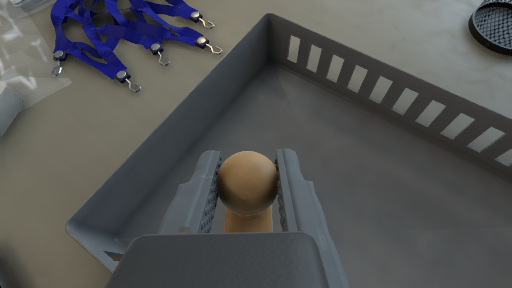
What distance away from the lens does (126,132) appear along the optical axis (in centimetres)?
30.8

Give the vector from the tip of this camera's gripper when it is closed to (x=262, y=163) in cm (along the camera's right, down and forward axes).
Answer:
(0.7, -0.2, -2.7)

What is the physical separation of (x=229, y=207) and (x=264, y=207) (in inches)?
0.66

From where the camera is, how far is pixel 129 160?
0.733 ft

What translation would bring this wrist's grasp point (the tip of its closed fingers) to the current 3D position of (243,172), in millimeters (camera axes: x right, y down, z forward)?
(-2, 2, -33)

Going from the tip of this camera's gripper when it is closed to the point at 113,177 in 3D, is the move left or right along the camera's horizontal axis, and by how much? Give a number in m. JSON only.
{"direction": "left", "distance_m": 0.101}

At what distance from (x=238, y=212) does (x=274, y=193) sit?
2.0 centimetres

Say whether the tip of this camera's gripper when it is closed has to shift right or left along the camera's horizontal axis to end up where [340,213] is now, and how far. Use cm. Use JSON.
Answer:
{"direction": "right", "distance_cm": 7.8}

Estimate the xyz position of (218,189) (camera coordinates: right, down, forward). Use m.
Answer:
(-0.018, 0.022, 0.142)

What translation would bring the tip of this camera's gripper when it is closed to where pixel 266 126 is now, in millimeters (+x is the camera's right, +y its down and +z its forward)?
(15, -29, 133)

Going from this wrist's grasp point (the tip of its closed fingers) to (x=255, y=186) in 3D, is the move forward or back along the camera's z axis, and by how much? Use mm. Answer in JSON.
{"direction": "back", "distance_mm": 33}

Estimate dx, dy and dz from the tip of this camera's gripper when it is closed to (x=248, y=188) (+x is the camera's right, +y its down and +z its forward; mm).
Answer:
(1, 9, -34)

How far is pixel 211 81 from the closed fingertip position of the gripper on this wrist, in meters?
0.123

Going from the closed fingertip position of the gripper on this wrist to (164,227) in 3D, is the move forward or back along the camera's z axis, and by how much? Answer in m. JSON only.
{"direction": "back", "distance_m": 0.066}

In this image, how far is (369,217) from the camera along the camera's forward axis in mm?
257

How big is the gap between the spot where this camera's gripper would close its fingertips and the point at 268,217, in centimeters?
4.1

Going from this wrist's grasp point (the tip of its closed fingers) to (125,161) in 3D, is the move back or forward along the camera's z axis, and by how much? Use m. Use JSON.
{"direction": "forward", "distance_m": 0.053}

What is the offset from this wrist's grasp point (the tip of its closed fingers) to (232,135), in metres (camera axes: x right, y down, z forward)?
(-0.020, -0.019, 0.130)

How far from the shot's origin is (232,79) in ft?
0.966

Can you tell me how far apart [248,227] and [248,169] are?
6.2 centimetres
